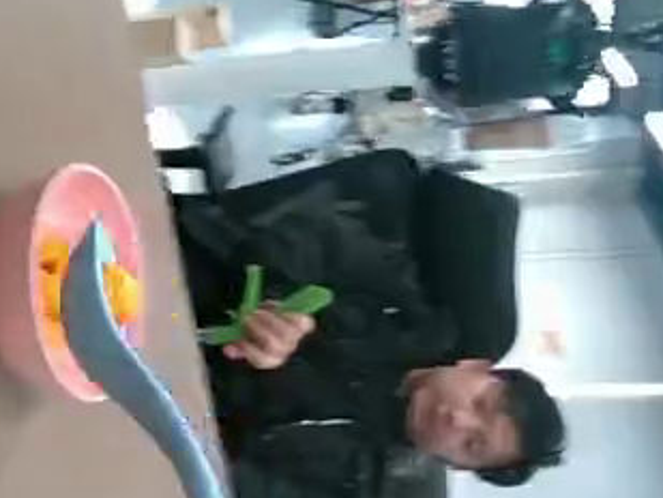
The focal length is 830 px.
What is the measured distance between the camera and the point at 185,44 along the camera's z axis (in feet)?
7.424

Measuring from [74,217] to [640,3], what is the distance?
27.884 feet

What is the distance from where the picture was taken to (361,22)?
626.5 cm

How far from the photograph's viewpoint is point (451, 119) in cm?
234.2

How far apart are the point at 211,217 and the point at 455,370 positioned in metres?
0.508

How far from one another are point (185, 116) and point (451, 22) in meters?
0.827

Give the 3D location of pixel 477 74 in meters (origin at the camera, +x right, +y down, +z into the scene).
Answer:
(0.363, -0.434, 2.190)

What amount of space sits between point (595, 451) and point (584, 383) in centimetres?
79.1

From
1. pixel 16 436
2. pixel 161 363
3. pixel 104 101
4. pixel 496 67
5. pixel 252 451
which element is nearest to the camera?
pixel 16 436

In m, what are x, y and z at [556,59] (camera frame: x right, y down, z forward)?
(0.550, -0.460, 2.153)

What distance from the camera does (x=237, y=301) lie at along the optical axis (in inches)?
49.18

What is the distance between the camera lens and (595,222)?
7.737 m

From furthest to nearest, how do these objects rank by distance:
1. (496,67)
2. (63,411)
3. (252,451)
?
1. (496,67)
2. (252,451)
3. (63,411)

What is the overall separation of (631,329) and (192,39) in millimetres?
5657

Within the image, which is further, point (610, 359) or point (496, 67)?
point (610, 359)

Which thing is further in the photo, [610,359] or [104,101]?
[610,359]

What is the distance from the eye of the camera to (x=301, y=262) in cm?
128.9

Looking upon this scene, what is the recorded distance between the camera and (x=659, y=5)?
26.698 ft

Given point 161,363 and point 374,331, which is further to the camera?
point 374,331

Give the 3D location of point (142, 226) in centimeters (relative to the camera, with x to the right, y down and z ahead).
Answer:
(-16.2, -1.9, 71.2)

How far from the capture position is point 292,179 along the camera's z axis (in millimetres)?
1499

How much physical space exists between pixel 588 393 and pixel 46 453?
6.708 metres

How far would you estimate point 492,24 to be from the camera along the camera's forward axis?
2170 millimetres
